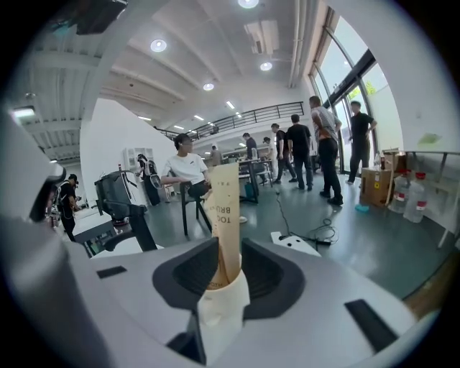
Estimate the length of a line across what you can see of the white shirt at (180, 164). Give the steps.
Real size ≈ 47.2 cm
Edge pixels: (167, 161), (203, 171)
Apparent size = √((203 - 167)² + (171 - 161)²) = 37 px
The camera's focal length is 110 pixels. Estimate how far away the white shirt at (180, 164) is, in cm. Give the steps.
Distance from the camera = focal length × real size / apparent size = 110 × 47.2 / 37 = 140.3 cm
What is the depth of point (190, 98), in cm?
587.0
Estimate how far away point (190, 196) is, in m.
1.11
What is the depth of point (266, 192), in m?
2.46
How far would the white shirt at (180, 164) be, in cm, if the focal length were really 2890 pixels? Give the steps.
Distance from the camera = focal length × real size / apparent size = 2890 × 47.2 / 37 = 3686.7 cm
